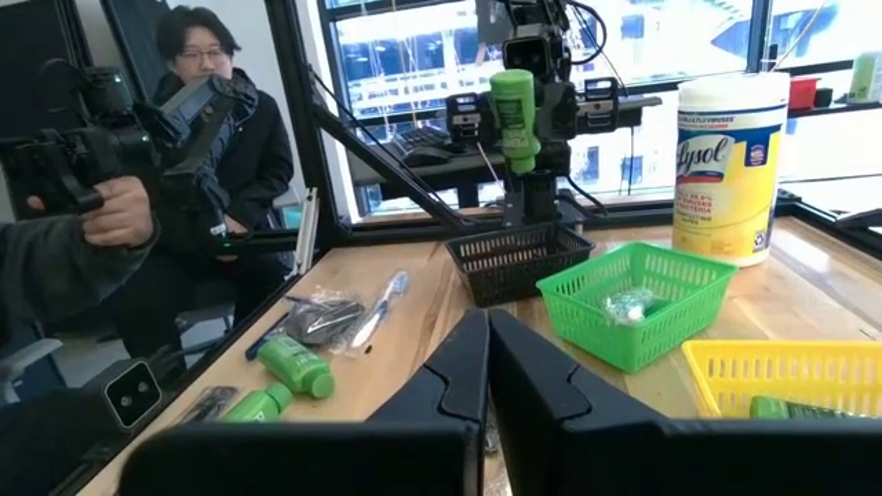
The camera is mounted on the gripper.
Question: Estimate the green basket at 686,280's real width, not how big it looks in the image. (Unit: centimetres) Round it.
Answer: 17 centimetres

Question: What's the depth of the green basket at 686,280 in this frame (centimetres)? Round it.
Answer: 44 centimetres

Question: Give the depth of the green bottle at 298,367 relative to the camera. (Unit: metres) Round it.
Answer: 0.39 metres

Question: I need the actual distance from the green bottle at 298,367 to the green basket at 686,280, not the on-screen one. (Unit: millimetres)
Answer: 374 millimetres

